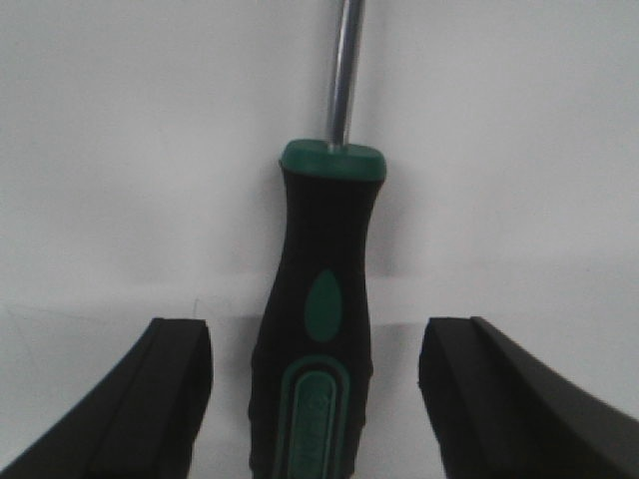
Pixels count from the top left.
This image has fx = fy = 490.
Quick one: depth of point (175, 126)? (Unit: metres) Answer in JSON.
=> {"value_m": 0.144}
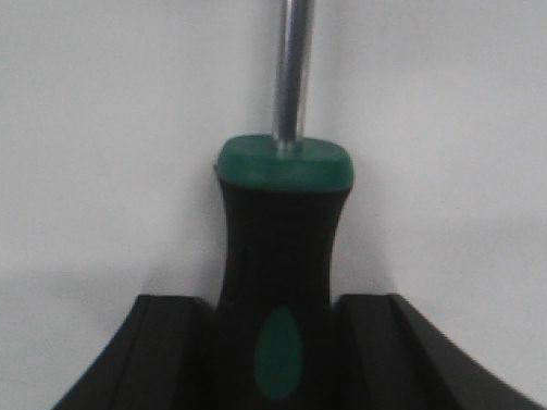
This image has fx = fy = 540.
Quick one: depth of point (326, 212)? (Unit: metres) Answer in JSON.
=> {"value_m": 0.095}
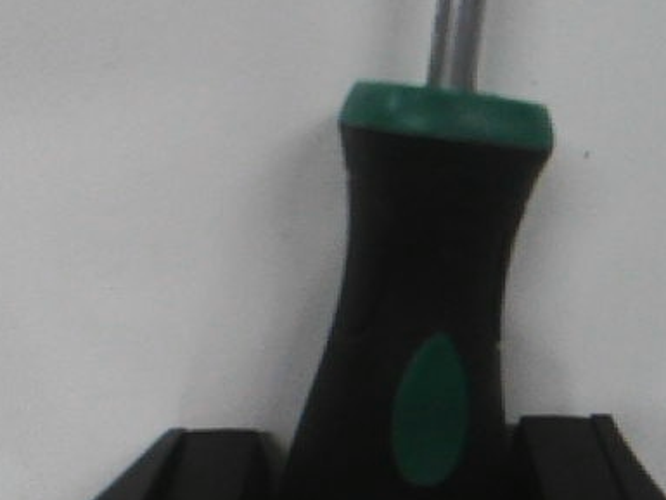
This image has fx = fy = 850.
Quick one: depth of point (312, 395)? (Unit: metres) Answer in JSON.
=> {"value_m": 0.107}
